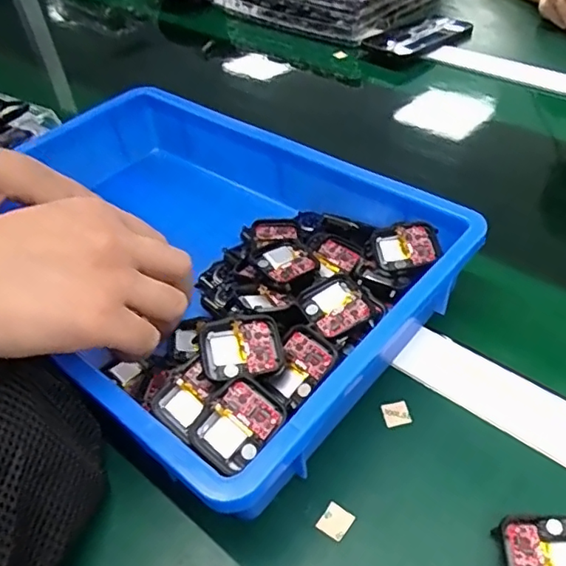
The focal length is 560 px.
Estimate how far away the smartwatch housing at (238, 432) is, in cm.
28.0
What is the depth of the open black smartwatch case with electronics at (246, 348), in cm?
30.5
